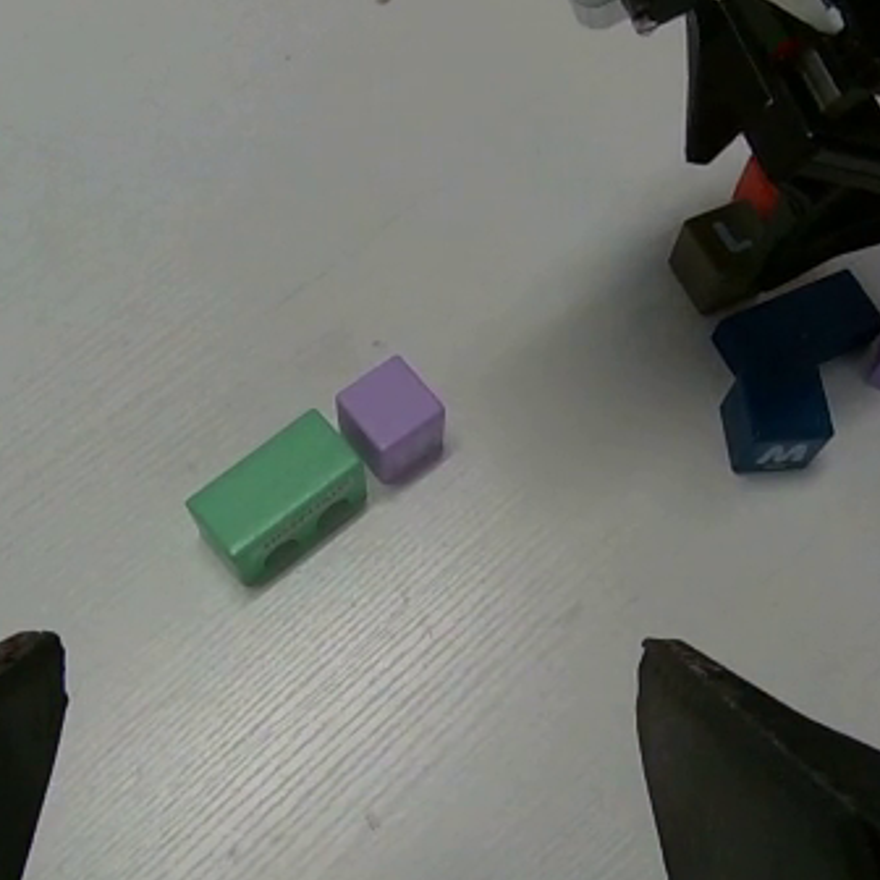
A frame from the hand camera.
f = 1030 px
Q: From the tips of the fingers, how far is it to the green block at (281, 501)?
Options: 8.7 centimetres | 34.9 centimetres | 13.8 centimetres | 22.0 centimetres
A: 22.0 centimetres
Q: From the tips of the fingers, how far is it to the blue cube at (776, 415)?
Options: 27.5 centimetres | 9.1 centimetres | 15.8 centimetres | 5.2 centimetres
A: 27.5 centimetres
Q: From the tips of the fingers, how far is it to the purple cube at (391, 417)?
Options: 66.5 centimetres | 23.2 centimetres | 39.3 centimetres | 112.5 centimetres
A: 23.2 centimetres
